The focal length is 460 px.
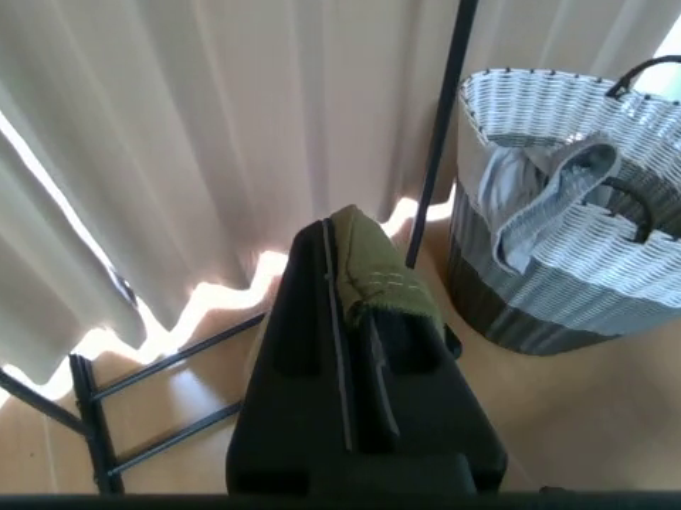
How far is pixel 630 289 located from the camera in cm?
73.9

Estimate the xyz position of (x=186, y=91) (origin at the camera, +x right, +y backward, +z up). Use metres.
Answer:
(-0.220, -0.647, 0.234)

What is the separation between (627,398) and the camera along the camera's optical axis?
97.8cm

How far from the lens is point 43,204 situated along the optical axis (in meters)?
0.637

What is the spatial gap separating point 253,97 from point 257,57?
0.067m

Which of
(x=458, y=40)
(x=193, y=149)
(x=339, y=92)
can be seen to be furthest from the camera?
(x=339, y=92)

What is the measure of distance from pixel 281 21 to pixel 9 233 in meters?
0.539

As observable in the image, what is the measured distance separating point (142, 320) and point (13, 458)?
0.371 meters

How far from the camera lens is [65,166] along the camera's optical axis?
61.6cm

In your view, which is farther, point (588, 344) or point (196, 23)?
point (588, 344)

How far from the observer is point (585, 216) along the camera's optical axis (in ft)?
2.174

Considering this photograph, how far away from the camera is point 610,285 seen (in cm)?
73.8

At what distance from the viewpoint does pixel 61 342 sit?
944 millimetres

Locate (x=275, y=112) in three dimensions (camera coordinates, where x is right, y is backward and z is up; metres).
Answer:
(-0.107, -0.753, 0.233)

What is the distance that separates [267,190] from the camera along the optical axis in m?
0.897

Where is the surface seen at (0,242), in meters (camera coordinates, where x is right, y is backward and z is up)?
(-0.558, -0.717, 0.020)

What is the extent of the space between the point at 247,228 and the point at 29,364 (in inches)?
20.51

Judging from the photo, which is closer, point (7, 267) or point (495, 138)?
point (7, 267)

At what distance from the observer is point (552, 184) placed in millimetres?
589

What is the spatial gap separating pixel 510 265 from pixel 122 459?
800 millimetres

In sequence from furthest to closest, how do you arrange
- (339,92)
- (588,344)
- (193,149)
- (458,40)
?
(588,344), (339,92), (193,149), (458,40)

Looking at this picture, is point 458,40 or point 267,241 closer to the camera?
point 458,40

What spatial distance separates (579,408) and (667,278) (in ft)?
1.253
